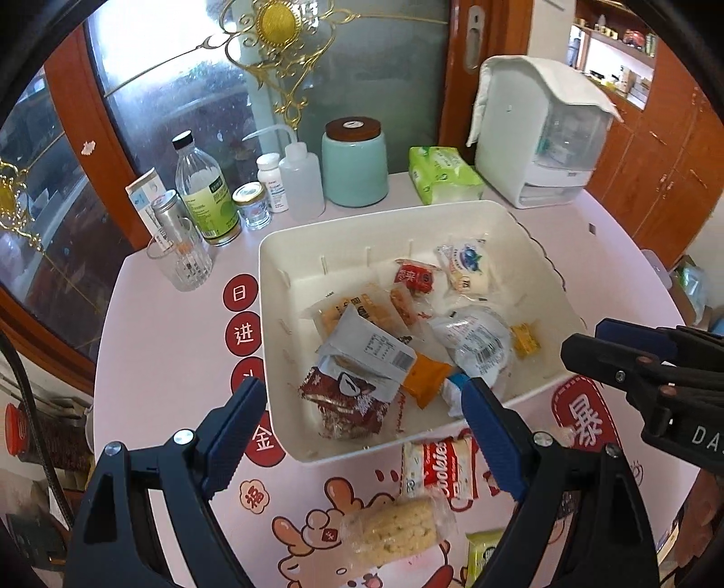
Looking through the camera, the green tissue pack located at (443, 174) is about 0.398 metres away.
In this photo, of the teal jar located at (355, 165) and the white bin located at (507, 220), the more distant one is the teal jar.
In this image, the desk located at (167, 343) is behind the pale rice-cracker bar located at (398, 533) by roughly 0.143 metres.
Between the spot at pixel (293, 223) and the spot at pixel (517, 389), the one that comes first in depth is the spot at pixel (517, 389).
